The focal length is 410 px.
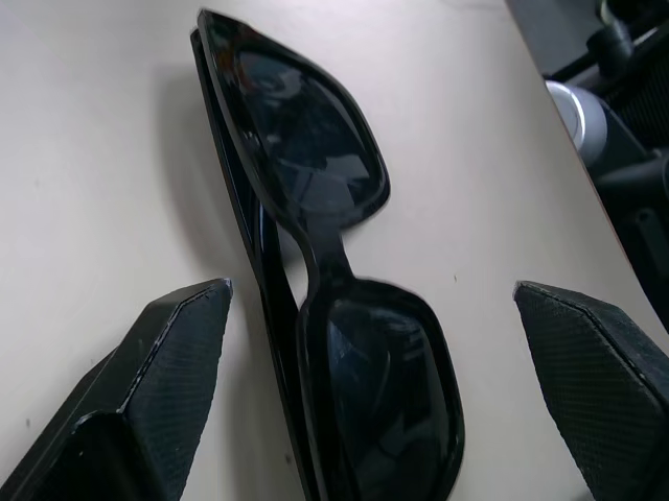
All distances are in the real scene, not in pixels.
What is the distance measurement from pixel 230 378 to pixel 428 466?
0.051 m

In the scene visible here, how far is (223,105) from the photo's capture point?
0.097 m

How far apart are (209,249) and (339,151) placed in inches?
1.77

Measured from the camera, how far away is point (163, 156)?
0.368ft

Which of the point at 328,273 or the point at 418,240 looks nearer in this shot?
the point at 328,273

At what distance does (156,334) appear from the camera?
0.068 m

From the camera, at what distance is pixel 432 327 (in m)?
0.111

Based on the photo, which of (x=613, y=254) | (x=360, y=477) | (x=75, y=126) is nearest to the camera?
(x=360, y=477)

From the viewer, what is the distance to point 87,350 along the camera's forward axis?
0.302 ft

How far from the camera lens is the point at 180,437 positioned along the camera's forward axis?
0.230 feet

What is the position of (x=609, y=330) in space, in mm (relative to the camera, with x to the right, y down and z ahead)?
(46, 13, 69)

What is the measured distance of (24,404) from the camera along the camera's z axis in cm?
8.5

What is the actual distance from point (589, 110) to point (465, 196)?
25.2 centimetres

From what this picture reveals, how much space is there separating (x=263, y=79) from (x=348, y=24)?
2.37 inches

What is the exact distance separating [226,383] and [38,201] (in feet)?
0.209

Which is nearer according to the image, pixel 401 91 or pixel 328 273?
pixel 328 273

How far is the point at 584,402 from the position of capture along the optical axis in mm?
72

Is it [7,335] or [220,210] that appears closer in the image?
[7,335]

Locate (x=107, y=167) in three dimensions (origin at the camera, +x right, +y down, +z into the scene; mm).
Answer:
(-60, -22, 106)

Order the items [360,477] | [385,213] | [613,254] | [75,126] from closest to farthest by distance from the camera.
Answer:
[360,477]
[75,126]
[385,213]
[613,254]

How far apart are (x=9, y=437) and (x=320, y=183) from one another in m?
0.088

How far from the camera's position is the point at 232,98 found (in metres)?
0.098

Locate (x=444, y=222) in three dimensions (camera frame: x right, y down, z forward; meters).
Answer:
(0.036, -0.010, 0.136)
